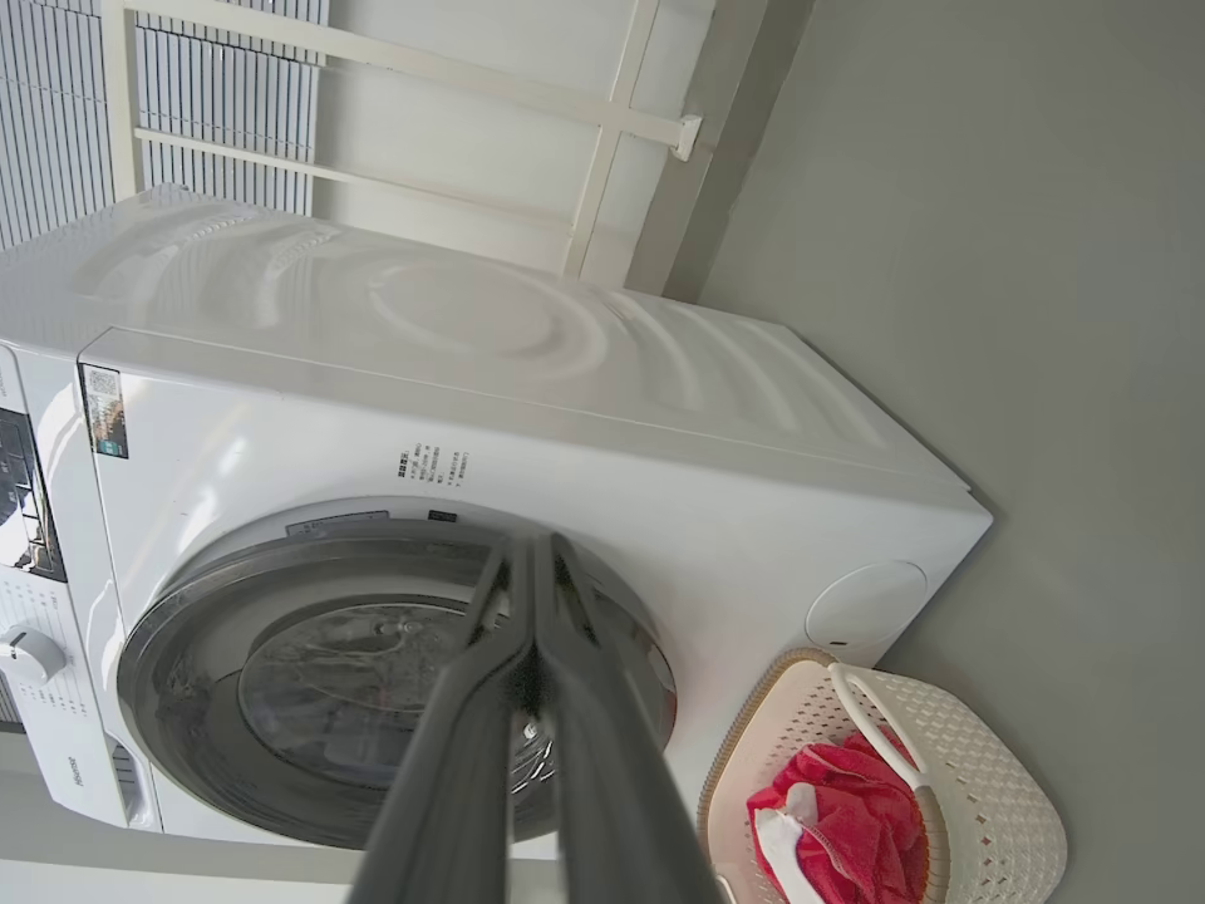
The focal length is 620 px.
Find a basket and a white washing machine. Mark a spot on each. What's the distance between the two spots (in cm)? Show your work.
Basket: pixel (997, 839), depth ≈ 37.5 cm
White washing machine: pixel (260, 403), depth ≈ 39.6 cm
Gap across the image ≈ 54.1 cm
Depth gap = 39.6 − 37.5 = 2.1 cm
Distance = √(gap across the image² + depth gap²) = √(54.1² + 2.1²) = 54.1 cm
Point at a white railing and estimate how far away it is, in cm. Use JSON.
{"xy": [600, 111], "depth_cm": 104.6}
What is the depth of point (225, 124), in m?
1.102
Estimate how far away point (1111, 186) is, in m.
0.423
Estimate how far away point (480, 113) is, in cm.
109.5
